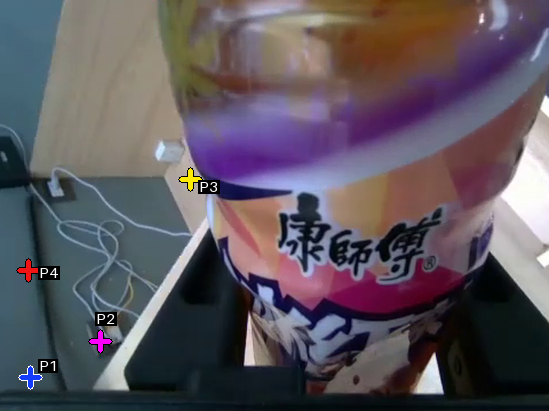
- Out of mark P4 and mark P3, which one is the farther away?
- Mark P3.
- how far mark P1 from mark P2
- 17.7 cm.
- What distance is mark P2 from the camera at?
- 112.2 cm.
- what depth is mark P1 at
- 98.4 cm.
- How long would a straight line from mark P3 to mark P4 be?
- 59.5 cm.
